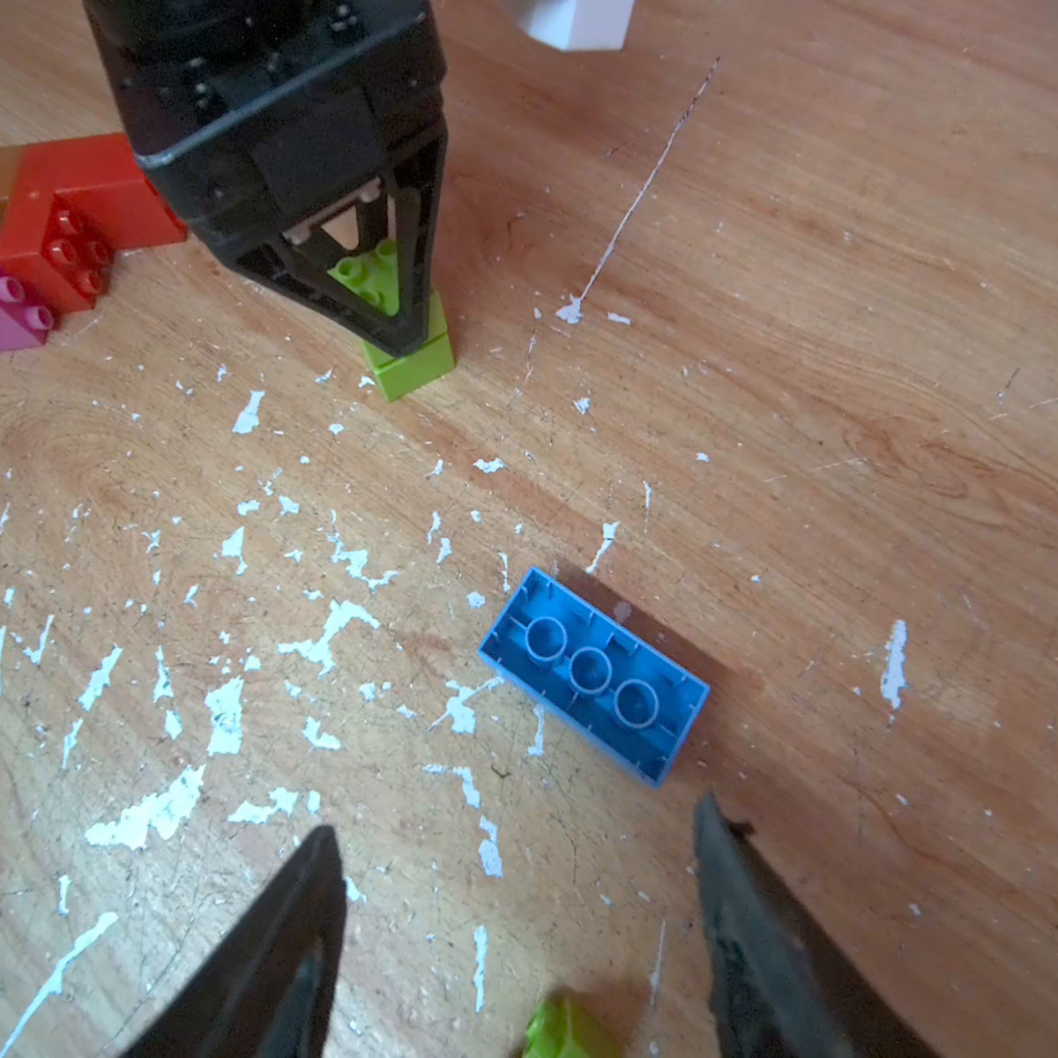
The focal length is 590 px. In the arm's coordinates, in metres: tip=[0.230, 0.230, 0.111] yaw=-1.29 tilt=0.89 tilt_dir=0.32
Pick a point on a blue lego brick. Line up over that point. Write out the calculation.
Blue lego brick: pixel (594, 674)
Where the gripper would land: (537, 831)
Gap right in the image ≈ 0.019 m
Gap up in the image ≈ 0.043 m
Image right, in the arm's axes = (cos(yaw), sin(yaw)) = (cos(-1.29), sin(-1.29)) = (0.277, -0.961)
Image up, in the arm's axes = (-sin(yaw), cos(yaw)) = (0.961, 0.277)
Move = gap right · image right + gap up · image up = 0.019 · (0.277, -0.961) + 0.043 · (0.961, 0.277) = (0.047, -0.006) m
Goal = tip + move = (0.230, 0.230) + (0.047, -0.006) = (0.277, 0.224) m
Distance to move = √(0.047² + (-0.006)²) = 0.047 m
Lined up to begin with (within 0.02 m)? 0.047 ≥ 0.02, so no
